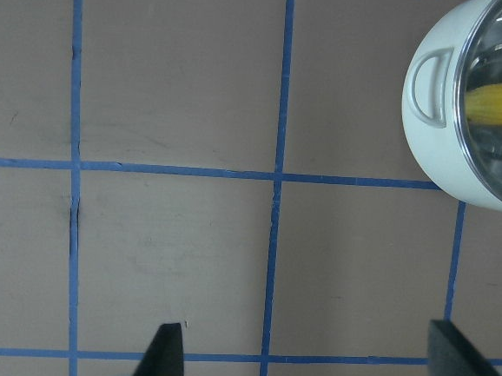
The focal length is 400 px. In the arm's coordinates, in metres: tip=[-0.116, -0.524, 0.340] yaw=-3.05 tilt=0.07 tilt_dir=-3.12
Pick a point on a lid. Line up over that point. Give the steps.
Lid: at (500, 87)
Where the gripper would land: (260, 203)
Offset right in the image ≈ 0.252 m
Offset up in the image ≈ 0.130 m
Image right, in the arm's axes = (cos(yaw), sin(yaw)) = (cos(-3.05), sin(-3.05)) = (-0.996, -0.091)
Image up, in the arm's axes = (-sin(yaw), cos(yaw)) = (0.091, -0.996)
Move = offset right × image right + offset up × image up = 0.252 × (-0.996, -0.091) + 0.130 × (0.091, -0.996) = (-0.239, -0.152) m
New position = tip + move = (-0.116, -0.524) + (-0.239, -0.152) = (-0.355, -0.676) m
Length of the move = √((-0.239)² + (-0.152)²) = 0.283 m
Lined up to begin with (within 0.02 m)? 0.283 ≥ 0.02, so no
